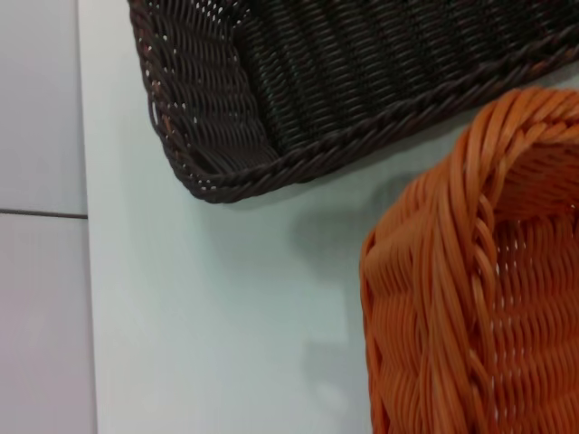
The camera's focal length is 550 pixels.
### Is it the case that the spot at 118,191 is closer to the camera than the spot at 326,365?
nope

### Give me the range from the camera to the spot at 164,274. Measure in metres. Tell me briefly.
0.455 m, roughly.

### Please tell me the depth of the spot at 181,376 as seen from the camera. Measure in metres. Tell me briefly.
It's 0.443 m away.

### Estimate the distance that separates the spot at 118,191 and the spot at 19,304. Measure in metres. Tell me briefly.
The distance is about 0.121 m.

